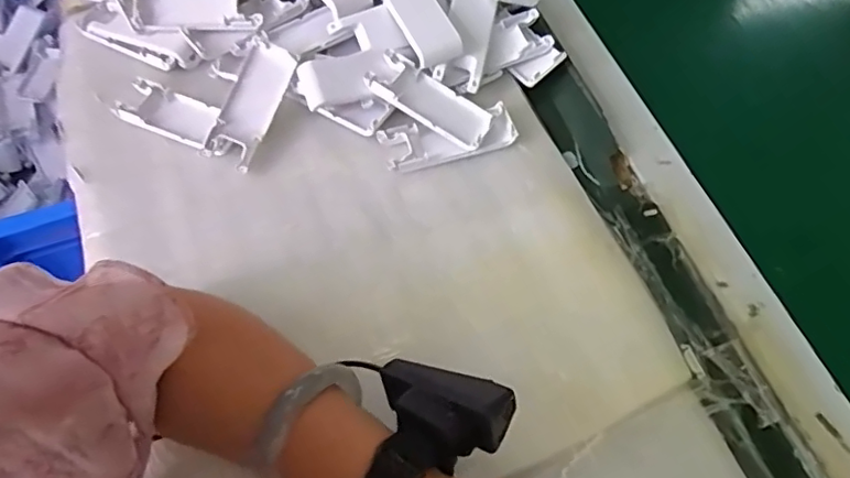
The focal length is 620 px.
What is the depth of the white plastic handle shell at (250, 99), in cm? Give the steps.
Edges: (290, 54), (238, 169)
Real size ≈ 9.8 cm
Size in the image = √((290 − 238)² + (169 − 54)²) = 126 px
Depth = focal length × real size ÷ size in the image = 620 × 9.8 ÷ 126 = 48.2 cm
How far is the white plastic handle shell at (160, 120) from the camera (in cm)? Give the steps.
Edges: (114, 102), (209, 140)
Real size ≈ 8.1 cm
Size in the image = √((209 − 114)² + (140 − 102)²) = 102 px
Depth = focal length × real size ÷ size in the image = 620 × 8.1 ÷ 102 = 49.2 cm
